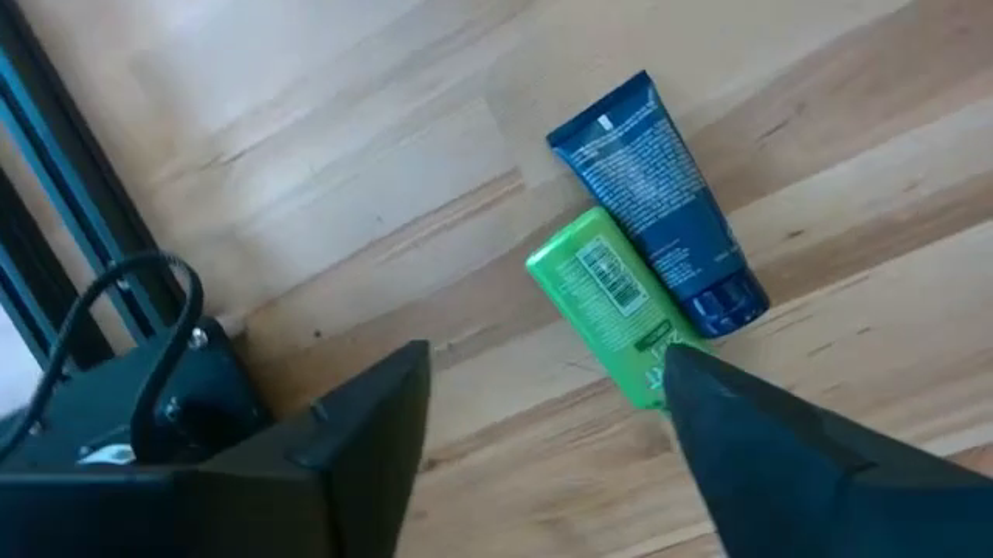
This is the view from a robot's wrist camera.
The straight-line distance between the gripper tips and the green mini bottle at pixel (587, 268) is 8.5 cm.
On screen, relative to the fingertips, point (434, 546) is lower.
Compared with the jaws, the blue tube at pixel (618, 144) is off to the right.
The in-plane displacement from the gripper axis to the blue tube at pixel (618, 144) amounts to 3.4 cm to the right and 4.0 cm up.
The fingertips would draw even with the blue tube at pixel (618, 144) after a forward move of 10.0 cm.
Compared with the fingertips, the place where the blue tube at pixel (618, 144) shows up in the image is higher.
